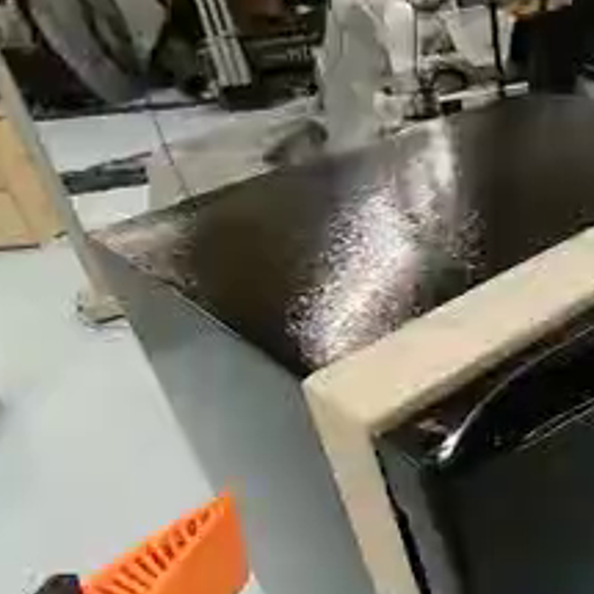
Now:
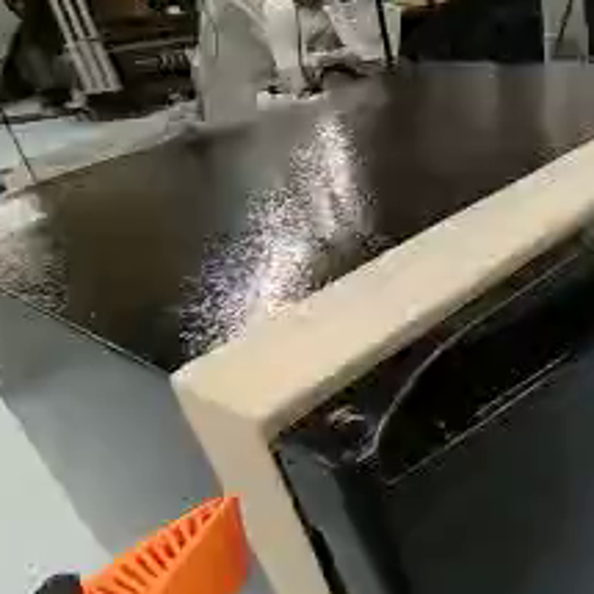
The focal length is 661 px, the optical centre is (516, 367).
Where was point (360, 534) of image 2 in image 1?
[435, 517]
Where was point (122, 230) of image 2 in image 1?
[265, 249]
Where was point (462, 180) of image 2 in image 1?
[546, 223]
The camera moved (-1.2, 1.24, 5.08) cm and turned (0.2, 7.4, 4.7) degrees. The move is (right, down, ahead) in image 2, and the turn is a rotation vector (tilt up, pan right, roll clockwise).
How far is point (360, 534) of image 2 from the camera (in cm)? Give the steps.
In image 1: (435, 517)
Lens distortion: small
Without the rotation = (435, 517) rotated by (-0.2, -7.4, -4.7) degrees = (360, 533)
Parallax in y = 533 - 534 = -1 px, too small to triangulate
Estimated depth ≈ 18.2 cm
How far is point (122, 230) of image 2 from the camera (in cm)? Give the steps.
In image 1: (265, 249)
Lens distortion: small
Without the rotation = (265, 249) rotated by (-0.2, -7.4, -4.7) degrees = (152, 270)
Parallax in y = 270 - 230 = 40 px
Pixels from centre = 270 - 367 = -97 px
Depth = (focal length · move down - pixels from centre · move ahead) / parallax = (661 · 1.24 - (-97) · 5.08) / 40 = (819.64 - (-492.76)) / 40 = 1312.4 / 40 = 32.8 cm
